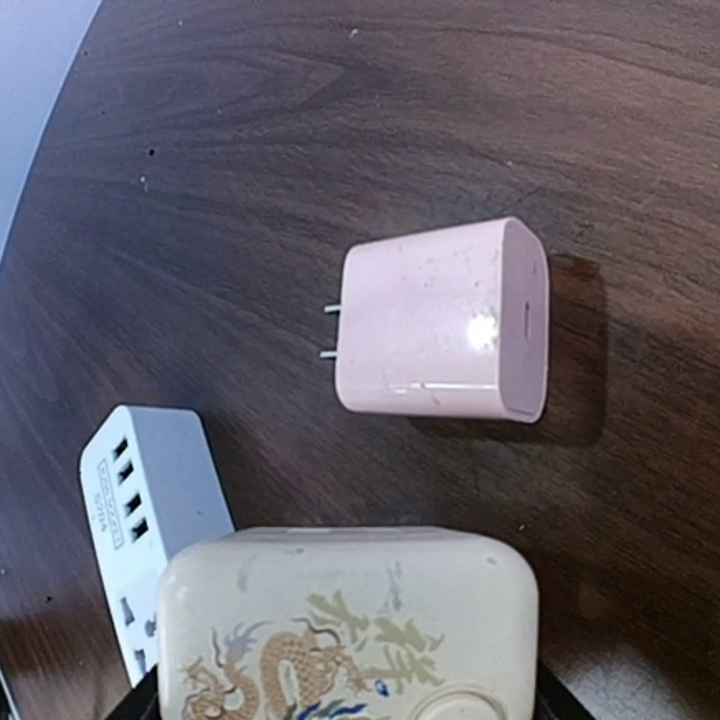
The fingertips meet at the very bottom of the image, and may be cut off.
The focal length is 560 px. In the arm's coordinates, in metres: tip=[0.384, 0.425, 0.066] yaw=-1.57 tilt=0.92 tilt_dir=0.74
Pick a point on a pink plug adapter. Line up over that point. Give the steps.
Pink plug adapter: pixel (445, 309)
Going straight down, the gripper lands at: (342, 693)
Gap right in the image ≈ 0.013 m
Gap up in the image ≈ 0.074 m
Image right, in the arm's axes = (cos(yaw), sin(yaw)) = (cos(-1.57), sin(-1.57)) = (0.001, -1.000)
Image up, in the arm's axes = (-sin(yaw), cos(yaw)) = (1.000, 0.001)
Move = gap right * image right + gap up * image up = 0.013 * (0.001, -1.000) + 0.074 * (1.000, 0.001) = (0.074, -0.013) m
Goal = tip + move = (0.384, 0.425) + (0.074, -0.013) = (0.458, 0.412) m
Distance to move = sqrt(0.074^2 + (-0.013)^2) = 0.075 m
Lined up before moving (within 0.02 m)? 0.075 >= 0.02, so no
